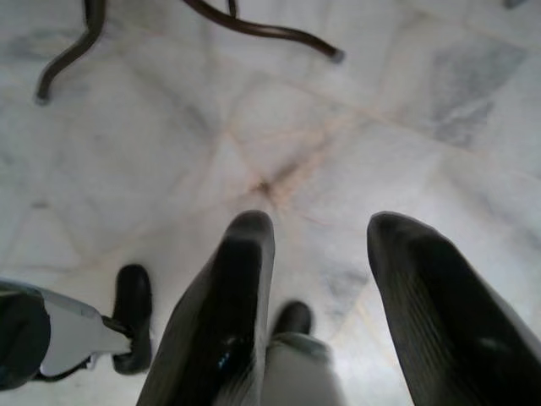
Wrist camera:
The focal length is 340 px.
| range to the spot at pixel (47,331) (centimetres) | 33.7 |
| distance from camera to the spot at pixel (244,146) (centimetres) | 68.3 |
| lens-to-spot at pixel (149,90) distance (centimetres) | 75.9 |
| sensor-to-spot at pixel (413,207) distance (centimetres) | 64.9 |
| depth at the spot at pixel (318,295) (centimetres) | 63.3 |
